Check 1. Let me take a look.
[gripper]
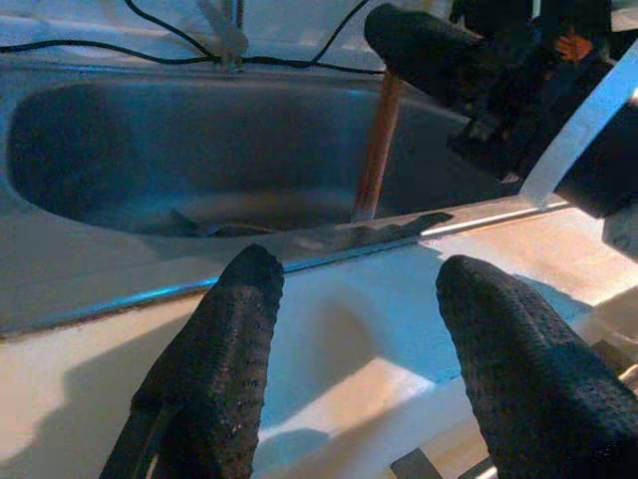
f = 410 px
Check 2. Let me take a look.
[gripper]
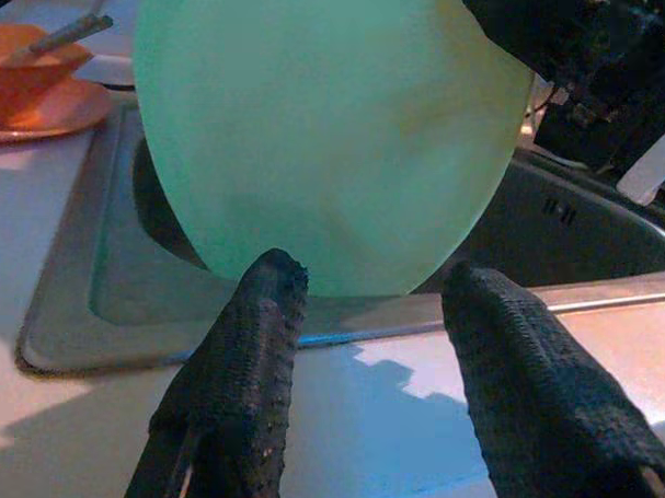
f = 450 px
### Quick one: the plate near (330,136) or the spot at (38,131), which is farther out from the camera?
the spot at (38,131)

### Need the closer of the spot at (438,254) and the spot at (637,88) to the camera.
the spot at (637,88)

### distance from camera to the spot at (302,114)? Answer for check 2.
7 inches

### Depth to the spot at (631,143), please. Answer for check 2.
6 inches

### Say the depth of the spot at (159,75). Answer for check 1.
18 inches

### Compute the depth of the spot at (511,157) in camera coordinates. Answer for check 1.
6 inches

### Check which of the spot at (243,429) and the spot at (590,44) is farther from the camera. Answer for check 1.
the spot at (590,44)

